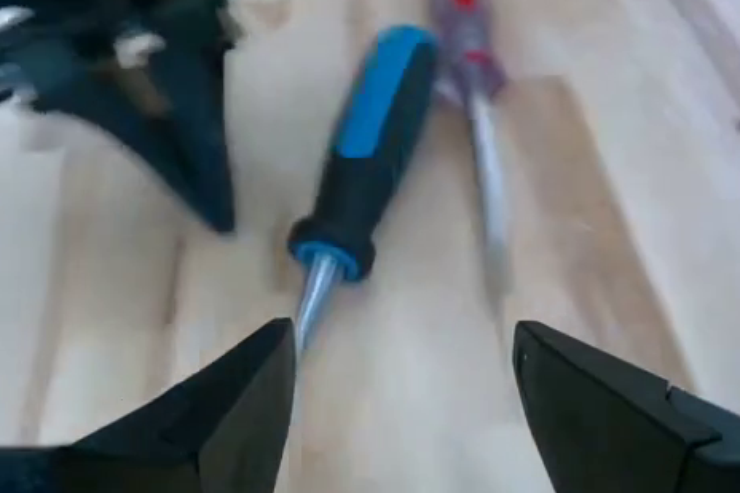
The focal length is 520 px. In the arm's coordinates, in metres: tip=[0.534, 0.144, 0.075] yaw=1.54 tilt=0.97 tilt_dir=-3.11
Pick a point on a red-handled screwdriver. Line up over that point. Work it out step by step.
Red-handled screwdriver: at (463, 63)
Spot straight below the gripper: (410, 442)
Gap right in the image ≈ 0.036 m
Gap up in the image ≈ 0.178 m
Image right, in the arm's axes = (cos(yaw), sin(yaw)) = (cos(1.54), sin(1.54)) = (0.031, 1.000)
Image up, in the arm's axes = (-sin(yaw), cos(yaw)) = (-1.000, 0.031)
Move = gap right × image right + gap up × image up = 0.036 × (0.031, 1.000) + 0.178 × (-1.000, 0.031) = (-0.177, 0.042) m
Goal = tip + move = (0.534, 0.144) + (-0.177, 0.042) = (0.357, 0.186) m
Distance to move = √((-0.177)² + 0.042²) = 0.182 m
Lined up before moving (within 0.02 m)? 0.182 ≥ 0.02, so no
